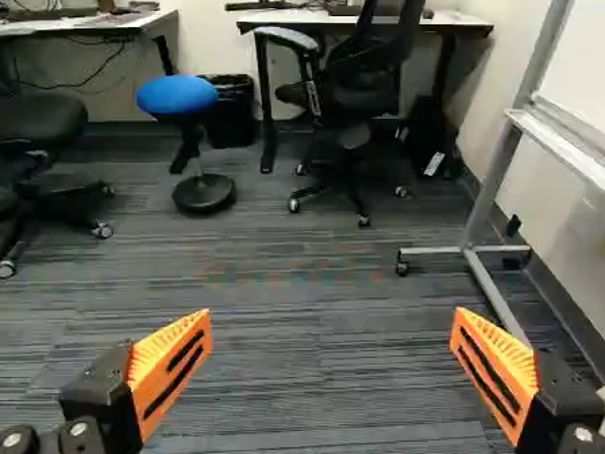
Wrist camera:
Say the depth of the carpet at [286, 407]. I need it in meters. Tell me briefly.
Around 0.919 m.

dist the carpet at [286, 407] to the surface at [97, 293], in meters? Answer in a sentence.
It's about 0.878 m.

Depth reading at the surface at [386, 99], in meters? Answer in a sentence.
It's roughly 1.383 m from the lens.

Tell me the distance from the viewpoint to the surface at [324, 333]. I need it in meters. Answer in a sentence.
It's about 1.110 m away.

what is distance of the surface at [284, 152] to the camera
I need it in meters. Answer in a sentence.
Its depth is about 2.241 m.

